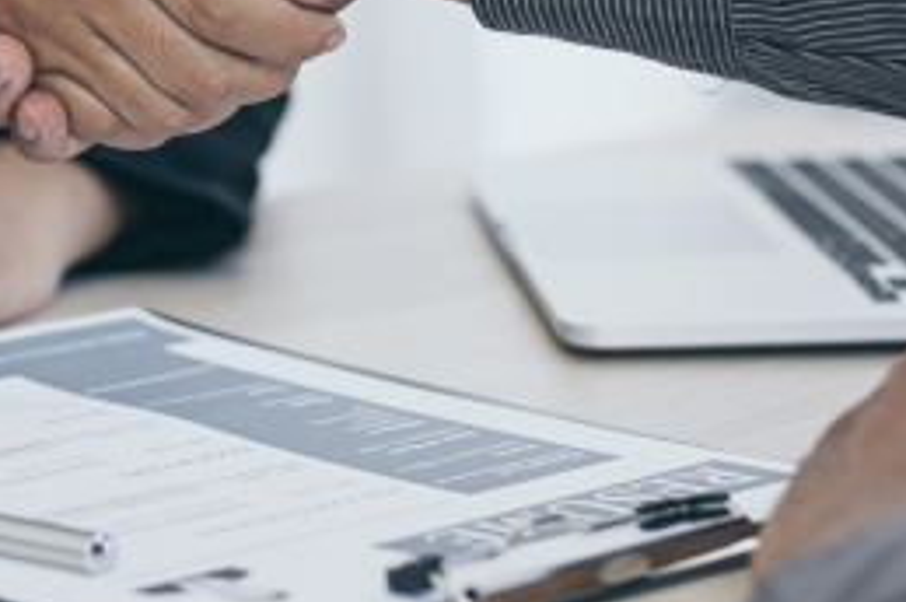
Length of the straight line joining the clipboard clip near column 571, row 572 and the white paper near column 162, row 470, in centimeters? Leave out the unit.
14.8
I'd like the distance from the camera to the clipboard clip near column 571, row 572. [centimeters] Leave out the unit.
72.8
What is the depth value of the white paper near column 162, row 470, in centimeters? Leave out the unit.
83.3
